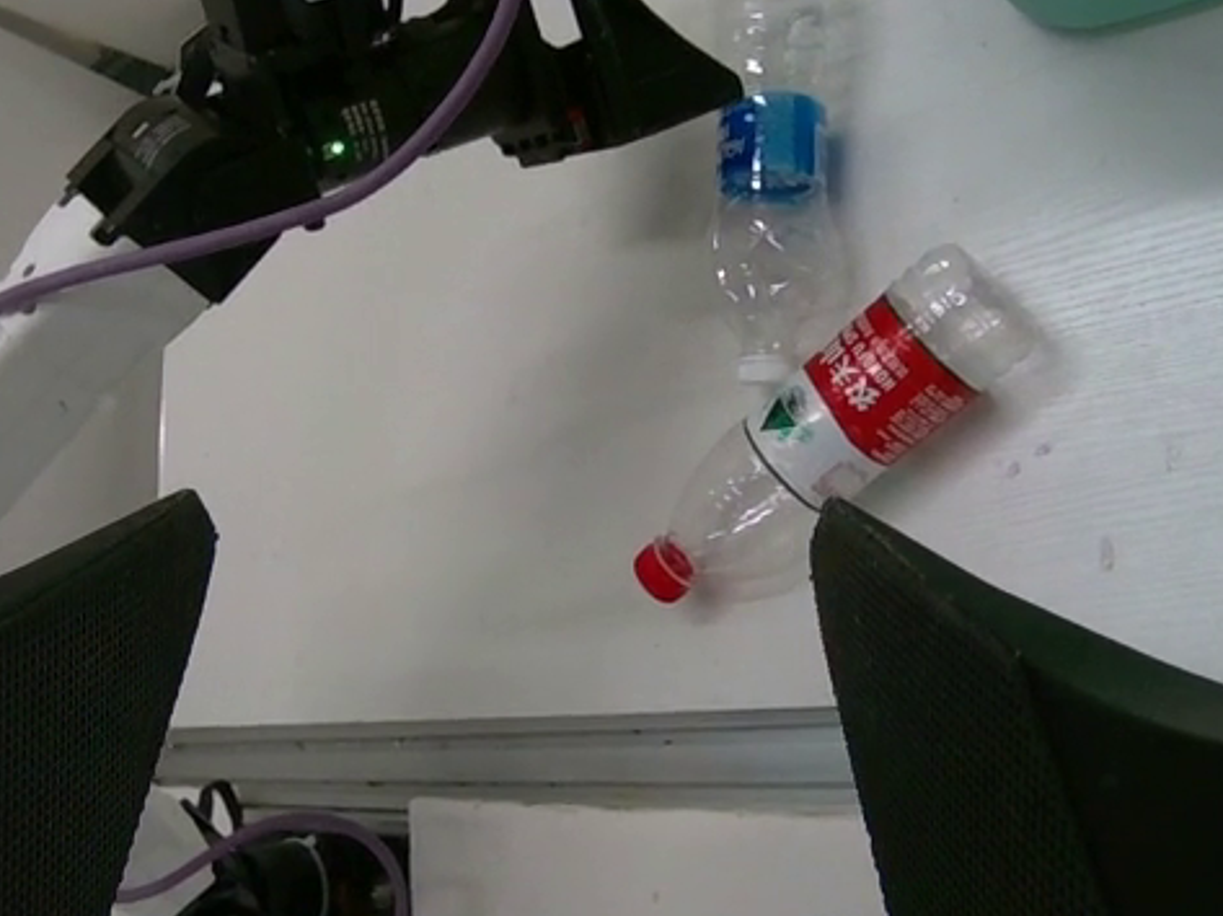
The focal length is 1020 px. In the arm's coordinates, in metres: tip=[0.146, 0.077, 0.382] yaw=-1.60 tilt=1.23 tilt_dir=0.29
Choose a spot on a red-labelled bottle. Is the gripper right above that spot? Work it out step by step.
Red-labelled bottle: pixel (939, 335)
Spot straight below the gripper: (1121, 594)
Error right in the image ≈ -0.047 m
Error up in the image ≈ 0.109 m
Image right, in the arm's axes = (cos(yaw), sin(yaw)) = (cos(-1.60), sin(-1.60)) = (-0.029, -1.000)
Image up, in the arm's axes = (-sin(yaw), cos(yaw)) = (1.000, -0.029)
Move = error right × image right + error up × image up = -0.047 × (-0.029, -1.000) + 0.109 × (1.000, -0.029) = (0.110, 0.044) m
Target = tip + move = (0.146, 0.077) + (0.110, 0.044) = (0.256, 0.121) m
Length of the move = √(0.110² + 0.044²) = 0.118 m
Lined up (within 0.02 m)? 0.118 ≥ 0.02, so no
